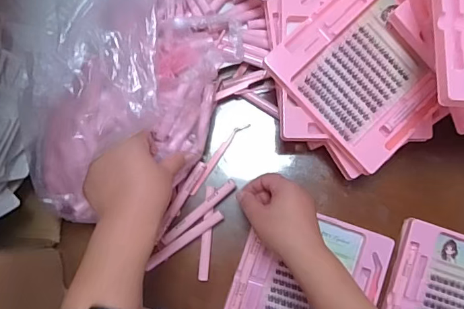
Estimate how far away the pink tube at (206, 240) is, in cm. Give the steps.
Opposite edges: (211, 186), (202, 282)
Physical span across the line of sight ≈ 12.7 cm
Span in the image = √((211 - 202)² + (282 - 186)²) = 96 px
Focal length ≈ 430 px
Depth = focal length · physical span / span in the image = 430 · 12.7 / 96 = 56.9 cm
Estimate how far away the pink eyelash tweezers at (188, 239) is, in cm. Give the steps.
Opposite edges: (145, 269), (220, 213)
Physical span across the line of sight ≈ 12.3 cm
Span in the image = √((220 - 145)² + (269 - 213)²) = 94 px
Depth = focal length · physical span / span in the image = 430 · 12.3 / 94 = 56.3 cm
